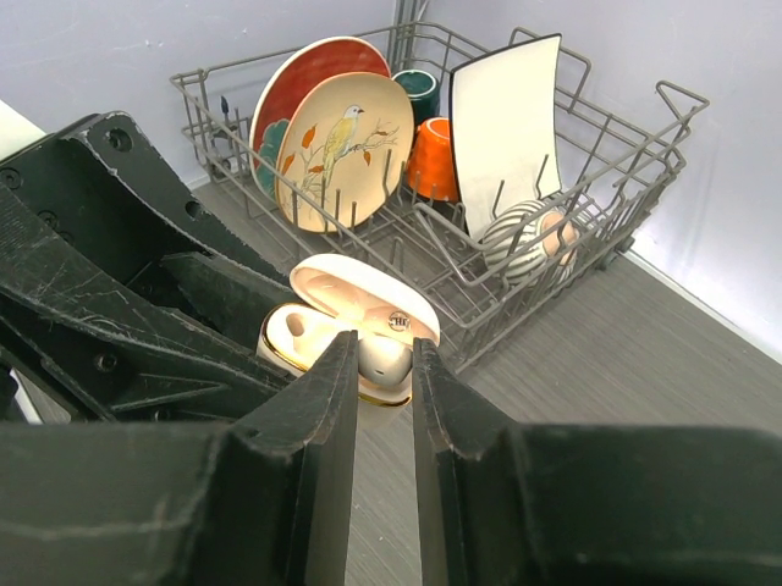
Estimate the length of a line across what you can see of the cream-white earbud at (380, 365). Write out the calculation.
True size ≈ 1.5 cm
Opposite edges: (375, 383), (390, 338)
Apparent size = √((390 - 375)² + (383 - 338)²) = 47 px
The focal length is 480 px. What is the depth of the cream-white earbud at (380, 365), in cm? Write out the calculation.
Distance = focal length · true size / apparent size = 480 · 1.5 / 47 = 15.3 cm
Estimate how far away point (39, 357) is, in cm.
14.8
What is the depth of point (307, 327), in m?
0.158
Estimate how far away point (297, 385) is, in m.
0.101
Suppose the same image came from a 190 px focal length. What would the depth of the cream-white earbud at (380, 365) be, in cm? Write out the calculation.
Distance = focal length · true size / apparent size = 190 · 1.5 / 47 = 6.1 cm
